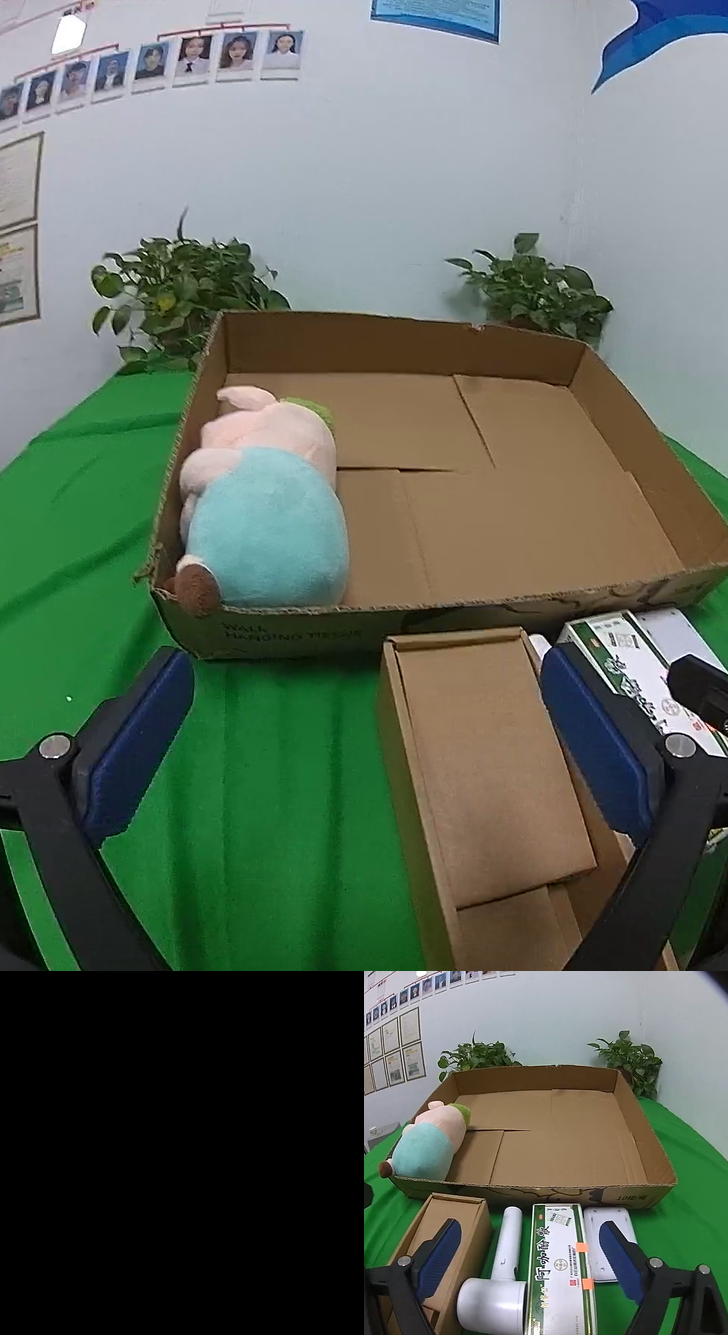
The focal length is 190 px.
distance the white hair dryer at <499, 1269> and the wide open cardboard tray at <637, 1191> roughly 7.1 inches
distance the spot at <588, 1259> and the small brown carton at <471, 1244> roughly 4.6 inches
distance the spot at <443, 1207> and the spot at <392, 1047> roughly 72.0 inches
